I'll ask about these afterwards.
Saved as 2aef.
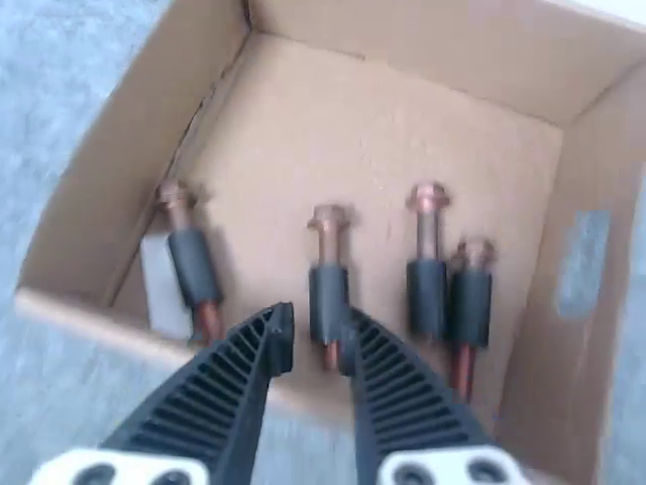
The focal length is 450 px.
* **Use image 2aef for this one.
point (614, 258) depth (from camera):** 17 centimeters
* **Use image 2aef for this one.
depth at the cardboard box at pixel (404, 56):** 24 centimeters
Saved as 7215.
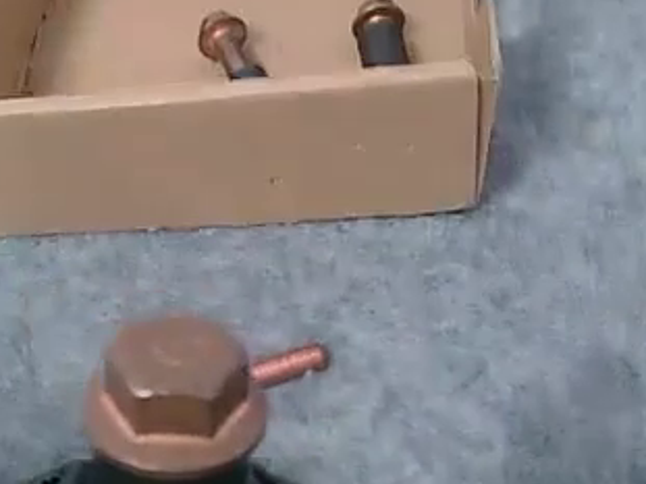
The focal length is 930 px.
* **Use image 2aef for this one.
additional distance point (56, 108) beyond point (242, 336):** 12 centimeters
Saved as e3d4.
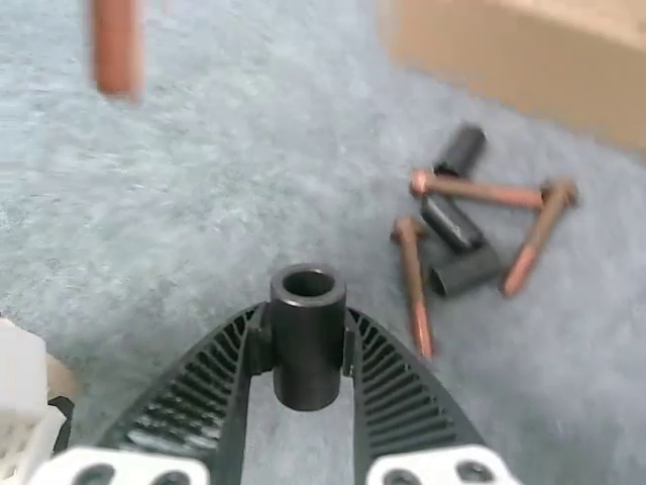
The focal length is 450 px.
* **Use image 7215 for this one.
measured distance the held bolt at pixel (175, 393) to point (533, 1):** 33 centimeters
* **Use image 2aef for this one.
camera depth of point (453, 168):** 24 centimeters
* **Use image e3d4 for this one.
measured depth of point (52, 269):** 27 centimeters
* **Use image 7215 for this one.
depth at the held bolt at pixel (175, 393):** 10 centimeters
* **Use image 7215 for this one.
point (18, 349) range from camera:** 33 centimeters
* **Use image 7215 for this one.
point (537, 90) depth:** 37 centimeters
